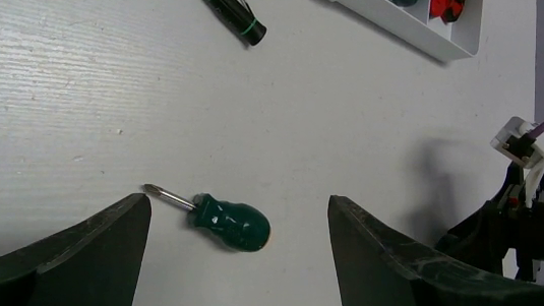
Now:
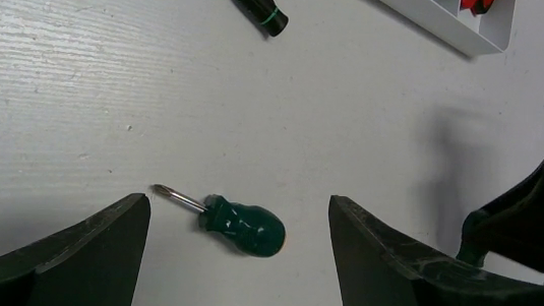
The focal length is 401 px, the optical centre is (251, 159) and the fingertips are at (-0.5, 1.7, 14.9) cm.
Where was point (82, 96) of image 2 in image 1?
[76, 102]
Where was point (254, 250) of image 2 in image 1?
[240, 245]
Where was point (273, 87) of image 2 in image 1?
[254, 93]
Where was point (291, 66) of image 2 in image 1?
[271, 73]
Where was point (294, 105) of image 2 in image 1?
[275, 109]
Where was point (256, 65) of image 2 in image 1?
[238, 72]
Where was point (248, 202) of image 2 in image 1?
[235, 200]
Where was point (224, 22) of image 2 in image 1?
[206, 33]
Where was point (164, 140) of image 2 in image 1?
[153, 143]
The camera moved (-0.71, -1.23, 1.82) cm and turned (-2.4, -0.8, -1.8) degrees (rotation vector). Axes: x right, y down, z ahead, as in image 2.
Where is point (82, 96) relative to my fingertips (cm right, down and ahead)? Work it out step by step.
Match in image 1: (76, 102)
Lens distortion: small
Corrected for the turn = (76, 102) rotated by (2.4, 0.8, 1.8) degrees = (84, 80)
Disparity in y = 80 − 96 = -16 px
Pixels from centre = 80 − 159 = -79 px
Depth = (focal length × move down − pixels from centre × move ahead) ÷ disparity = (401 × (-1.23) − (-79) × 1.82) ÷ (-16) = (-493.23 − (-143.78)) ÷ (-16) = -349.45 ÷ (-16) = 21.8 cm
Right of the camera = (x − centre x) × depth ÷ focal length = (82 − 251) × 21.8 ÷ 401 = -9.2 cm
Down from the camera = (y − centre y) × depth ÷ focal length = (96 − 159) × 21.8 ÷ 401 = -3.4 cm
From the fingertips = (right, down, depth) − fingertips = (-9.2, -3.4, 21.8) − (-0.5, 1.7, 14.9) = (-8.7, -5.1, 6.9) cm
If I closed now, would that point be between the fingertips? no
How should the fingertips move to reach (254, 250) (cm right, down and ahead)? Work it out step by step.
Match in image 1: (240, 245)
Lens distortion: small
Corrected for the turn = (240, 245) rotated by (2.4, 0.8, 1.8) degrees = (243, 227)
Disparity in y = 227 − 250 = -23 px
Pixels from centre = 227 − 159 = 68 px
Depth = (focal length × move down − pixels from centre × move ahead) ÷ disparity = (401 × (-1.23) − 68 × 1.82) ÷ (-23) = (-493.23 − 123.76) ÷ (-23) = -616.99 ÷ (-23) = 26.8 cm
Right of the camera = (x − centre x) × depth ÷ focal length = (254 − 251) × 26.8 ÷ 401 = 0.2 cm
Down from the camera = (y − centre y) × depth ÷ focal length = (250 − 159) × 26.8 ÷ 401 = 6.1 cm
From the fingertips = (right, down, depth) − fingertips = (0.2, 6.1, 26.8) − (-0.5, 1.7, 14.9) = (0.7, 4.4, 11.9) cm
If I closed now, would that point be between the fingertips? no
